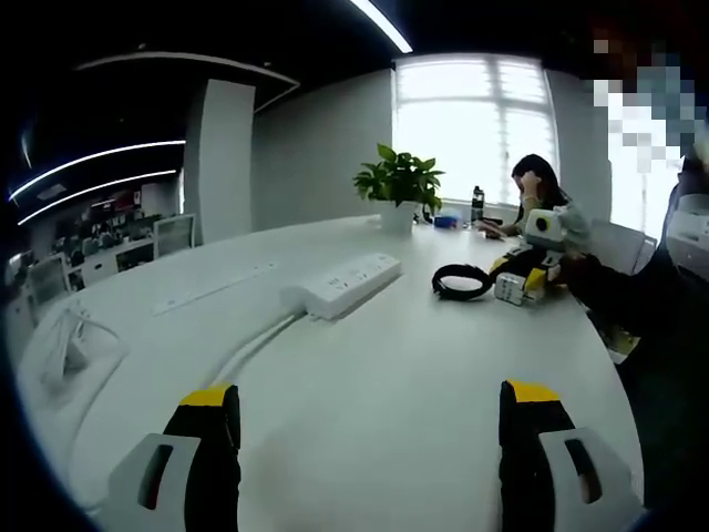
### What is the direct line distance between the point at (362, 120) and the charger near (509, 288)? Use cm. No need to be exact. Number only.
266

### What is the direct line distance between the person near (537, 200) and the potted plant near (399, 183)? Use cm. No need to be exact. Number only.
52

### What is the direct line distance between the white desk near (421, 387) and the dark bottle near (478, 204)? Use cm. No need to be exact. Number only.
126

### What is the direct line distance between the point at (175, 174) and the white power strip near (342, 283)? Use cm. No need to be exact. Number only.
600

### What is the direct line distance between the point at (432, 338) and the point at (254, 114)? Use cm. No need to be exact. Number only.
428

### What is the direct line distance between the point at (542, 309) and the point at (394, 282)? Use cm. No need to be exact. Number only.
24

